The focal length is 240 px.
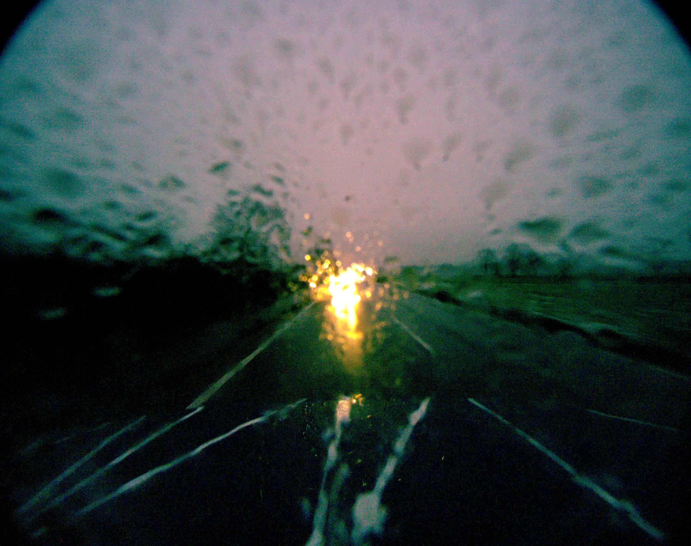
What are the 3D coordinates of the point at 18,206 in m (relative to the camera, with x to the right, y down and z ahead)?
(-28.72, -6.04, 21.22)

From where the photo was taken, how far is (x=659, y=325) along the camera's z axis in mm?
11400

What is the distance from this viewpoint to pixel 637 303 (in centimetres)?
1861

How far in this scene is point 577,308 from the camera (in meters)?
16.8

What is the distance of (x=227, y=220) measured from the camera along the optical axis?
2417 centimetres

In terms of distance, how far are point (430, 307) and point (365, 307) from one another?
10.6 feet

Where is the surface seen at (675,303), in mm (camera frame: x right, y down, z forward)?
(25161, 2145, 18574)

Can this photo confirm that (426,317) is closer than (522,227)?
No

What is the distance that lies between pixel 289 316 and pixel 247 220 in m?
20.2

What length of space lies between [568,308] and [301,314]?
1854 centimetres

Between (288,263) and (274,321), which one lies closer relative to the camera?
(274,321)

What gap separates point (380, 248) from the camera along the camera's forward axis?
2780 mm

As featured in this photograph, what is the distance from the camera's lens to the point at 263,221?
23.6m

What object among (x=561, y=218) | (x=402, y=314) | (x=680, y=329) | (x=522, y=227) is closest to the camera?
(x=561, y=218)

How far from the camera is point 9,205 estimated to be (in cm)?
2006

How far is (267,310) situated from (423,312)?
7.81 m

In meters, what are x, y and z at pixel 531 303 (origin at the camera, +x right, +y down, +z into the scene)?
(14.75, 2.22, 19.34)

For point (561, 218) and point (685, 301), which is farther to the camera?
point (685, 301)

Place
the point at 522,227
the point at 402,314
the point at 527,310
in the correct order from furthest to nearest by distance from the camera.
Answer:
the point at 527,310 → the point at 402,314 → the point at 522,227

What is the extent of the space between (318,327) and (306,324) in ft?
2.64

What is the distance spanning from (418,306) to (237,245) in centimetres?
1972

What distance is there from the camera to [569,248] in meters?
1.91

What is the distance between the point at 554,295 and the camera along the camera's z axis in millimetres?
25039
